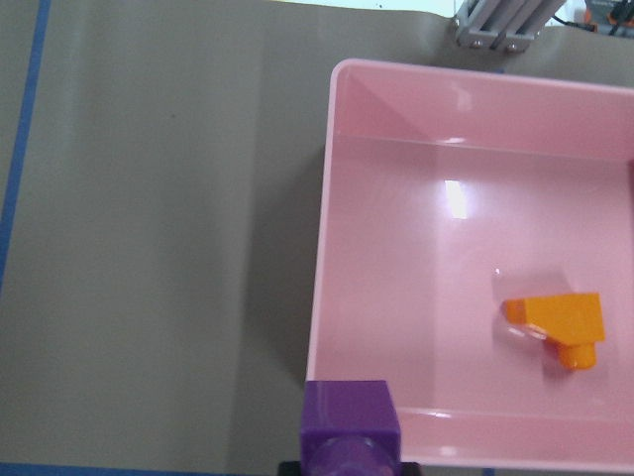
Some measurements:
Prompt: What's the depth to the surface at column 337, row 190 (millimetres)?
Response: approximately 392 millimetres

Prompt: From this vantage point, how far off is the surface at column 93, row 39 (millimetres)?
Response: approximately 399 millimetres

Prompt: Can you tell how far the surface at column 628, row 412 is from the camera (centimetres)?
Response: approximately 38.3 centimetres

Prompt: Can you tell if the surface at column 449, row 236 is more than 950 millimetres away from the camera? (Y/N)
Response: N

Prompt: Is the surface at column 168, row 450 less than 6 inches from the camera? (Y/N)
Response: N

